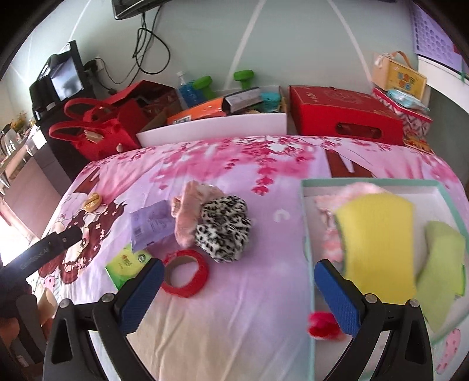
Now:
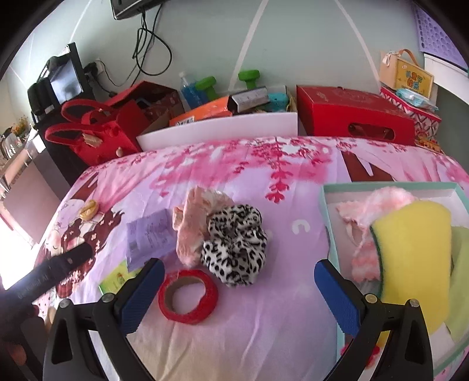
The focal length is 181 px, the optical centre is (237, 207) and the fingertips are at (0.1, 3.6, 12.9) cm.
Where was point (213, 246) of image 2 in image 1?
[205, 228]
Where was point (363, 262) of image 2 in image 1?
[333, 246]
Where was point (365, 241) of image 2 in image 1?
[334, 228]
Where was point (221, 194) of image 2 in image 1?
[213, 187]
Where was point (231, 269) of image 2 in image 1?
[219, 246]
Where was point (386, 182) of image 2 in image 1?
[365, 178]
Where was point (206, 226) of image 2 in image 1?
[200, 213]
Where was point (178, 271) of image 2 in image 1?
[176, 252]
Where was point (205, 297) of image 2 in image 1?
[198, 272]
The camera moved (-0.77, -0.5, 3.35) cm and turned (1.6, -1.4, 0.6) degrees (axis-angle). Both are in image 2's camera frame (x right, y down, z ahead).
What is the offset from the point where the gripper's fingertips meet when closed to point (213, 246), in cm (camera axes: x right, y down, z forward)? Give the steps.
In image 1: (205, 228)
Lens distortion: small
Corrected for the turn = (205, 228) rotated by (-1.6, 1.4, -0.6) degrees = (210, 233)
Parallax in y = 233 - 246 = -13 px
Pixels from centre = 233 - 207 = 26 px
Depth = (focal length * move down - pixels from centre * move ahead) / parallax = (181 * (-0.5) - 26 * 3.35) / (-13) = (-90.5 - 87.1) / (-13) = -177.6 / (-13) = 13.7 cm
Right of the camera = (x - centre x) * depth / focal length = (213 - 237) * 13.7 / 181 = -1.8 cm
Down from the camera = (y - centre y) * depth / focal length = (246 - 207) * 13.7 / 181 = 3.0 cm
Offset = (right, down, depth) - fingertips = (-1.8, 3.0, 13.7) - (0.1, 3.6, 12.9) = (-1.9, -0.6, 0.8) cm
Between the fingers? maybe
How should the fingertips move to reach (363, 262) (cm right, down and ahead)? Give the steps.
In image 1: (333, 246)
Lens distortion: too large to triangulate
Estimated depth: about 11.7 cm
Right of the camera: about 10.3 cm
Down from the camera: about 4.5 cm
Offset = (right, down, depth) - fingertips = (10.3, 4.5, 11.7) - (0.1, 3.6, 12.9) = (10.2, 0.9, -1.2) cm
Between the fingers? no
